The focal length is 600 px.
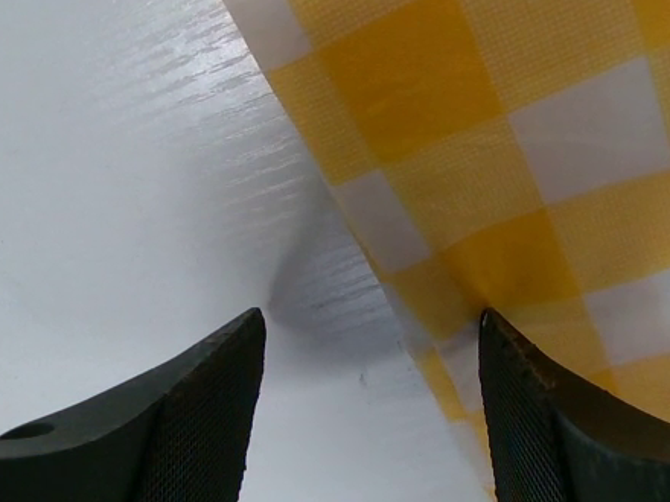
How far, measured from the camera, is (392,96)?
0.386 ft

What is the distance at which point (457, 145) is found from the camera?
0.391 ft

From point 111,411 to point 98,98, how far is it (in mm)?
74

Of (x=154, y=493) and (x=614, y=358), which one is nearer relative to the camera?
(x=154, y=493)

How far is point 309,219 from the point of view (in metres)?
0.140

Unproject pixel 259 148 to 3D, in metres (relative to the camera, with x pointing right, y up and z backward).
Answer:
(-0.016, 0.022, -0.132)

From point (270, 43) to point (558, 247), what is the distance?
2.88 inches

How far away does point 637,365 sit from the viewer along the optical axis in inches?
5.42

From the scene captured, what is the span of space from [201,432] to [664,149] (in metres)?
0.101

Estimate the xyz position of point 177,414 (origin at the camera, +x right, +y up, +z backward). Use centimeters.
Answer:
(-2.3, -2.5, -9.2)

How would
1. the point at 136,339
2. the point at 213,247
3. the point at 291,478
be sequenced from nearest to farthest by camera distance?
the point at 213,247
the point at 136,339
the point at 291,478

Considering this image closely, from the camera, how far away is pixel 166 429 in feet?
0.290

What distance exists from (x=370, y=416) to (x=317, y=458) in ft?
0.084

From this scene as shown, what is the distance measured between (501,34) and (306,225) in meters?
0.061

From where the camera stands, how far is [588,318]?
0.133 meters

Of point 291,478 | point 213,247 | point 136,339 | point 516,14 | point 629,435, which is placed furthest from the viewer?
point 291,478

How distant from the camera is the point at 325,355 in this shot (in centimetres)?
16.1

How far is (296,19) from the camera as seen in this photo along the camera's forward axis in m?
0.113

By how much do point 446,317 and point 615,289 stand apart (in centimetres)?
3.9

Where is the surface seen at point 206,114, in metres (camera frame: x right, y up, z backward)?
(-0.027, 0.029, -0.131)

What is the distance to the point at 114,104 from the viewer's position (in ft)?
0.437

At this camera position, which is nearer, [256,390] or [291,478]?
[256,390]

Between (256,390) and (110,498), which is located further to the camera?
(256,390)
